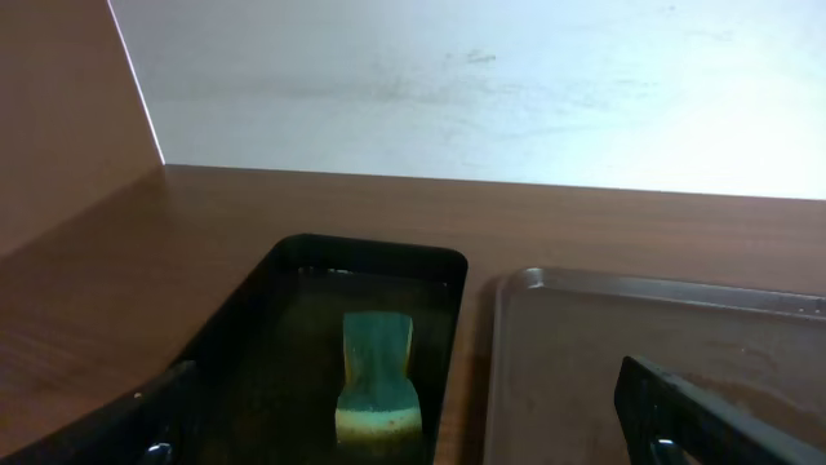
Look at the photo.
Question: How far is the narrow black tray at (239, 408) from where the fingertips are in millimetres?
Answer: 254 mm

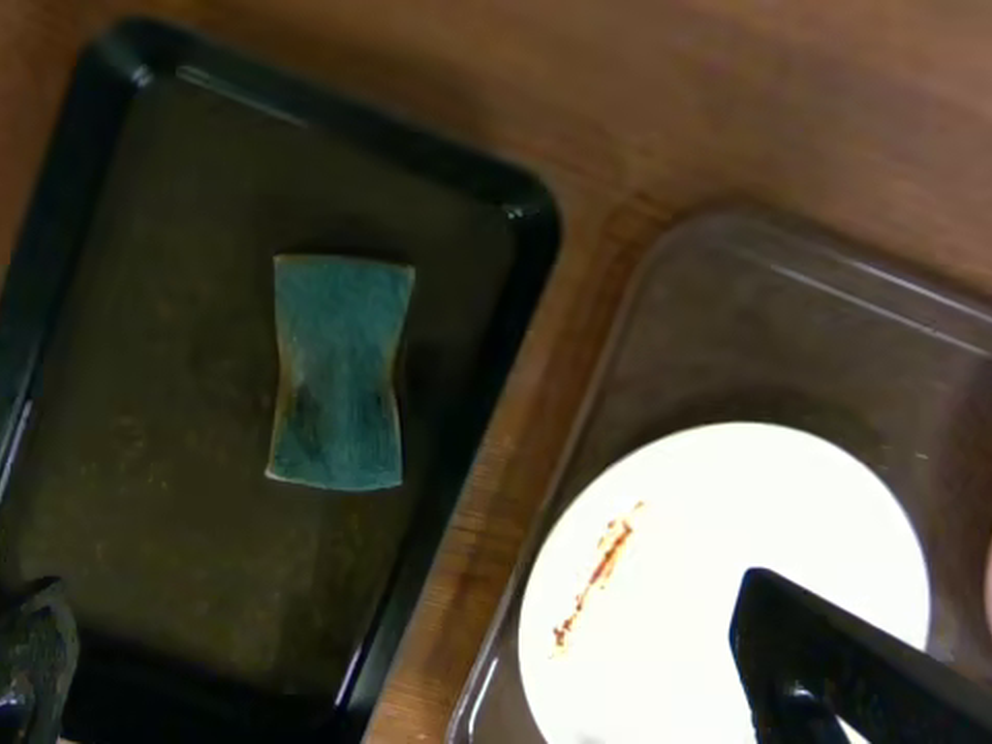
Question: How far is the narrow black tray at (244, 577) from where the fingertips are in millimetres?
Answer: 223 mm

